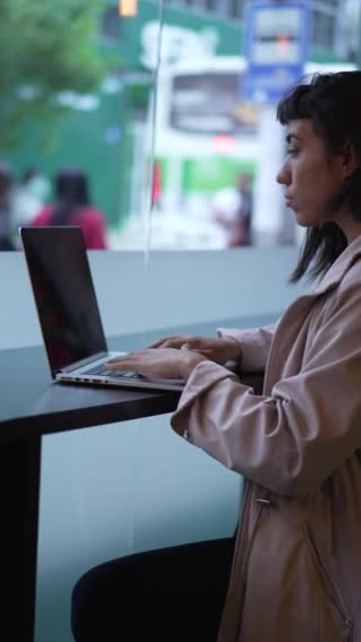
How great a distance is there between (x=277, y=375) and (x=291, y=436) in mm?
187

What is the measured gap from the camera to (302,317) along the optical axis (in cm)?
141

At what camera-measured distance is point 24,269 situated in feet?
6.62

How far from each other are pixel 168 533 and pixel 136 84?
1199 centimetres

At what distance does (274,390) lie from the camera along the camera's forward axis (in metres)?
1.31

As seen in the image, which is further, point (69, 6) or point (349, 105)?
point (69, 6)

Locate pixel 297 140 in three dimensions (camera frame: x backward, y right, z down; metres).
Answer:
(-1.50, 0.19, -0.29)

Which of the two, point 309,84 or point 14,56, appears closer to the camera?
point 309,84

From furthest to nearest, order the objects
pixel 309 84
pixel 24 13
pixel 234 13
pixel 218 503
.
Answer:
1. pixel 24 13
2. pixel 234 13
3. pixel 218 503
4. pixel 309 84

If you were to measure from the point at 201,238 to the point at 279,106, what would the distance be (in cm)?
1105

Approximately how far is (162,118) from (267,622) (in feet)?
36.6

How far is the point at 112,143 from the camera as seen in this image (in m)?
12.9

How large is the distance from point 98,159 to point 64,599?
1166cm

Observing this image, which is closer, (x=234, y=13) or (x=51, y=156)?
(x=234, y=13)

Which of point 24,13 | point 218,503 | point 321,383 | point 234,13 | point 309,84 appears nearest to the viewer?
point 321,383

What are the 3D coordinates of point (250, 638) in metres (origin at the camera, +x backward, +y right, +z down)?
(-1.36, 0.10, 0.47)

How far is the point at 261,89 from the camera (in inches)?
290

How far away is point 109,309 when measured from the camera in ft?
7.66

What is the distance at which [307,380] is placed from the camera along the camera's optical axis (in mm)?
1259

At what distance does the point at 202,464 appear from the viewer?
2.51 metres

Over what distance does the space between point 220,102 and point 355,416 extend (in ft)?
38.4

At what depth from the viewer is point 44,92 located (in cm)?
1368

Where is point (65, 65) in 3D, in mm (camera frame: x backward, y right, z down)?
(-13715, -1705, -3780)
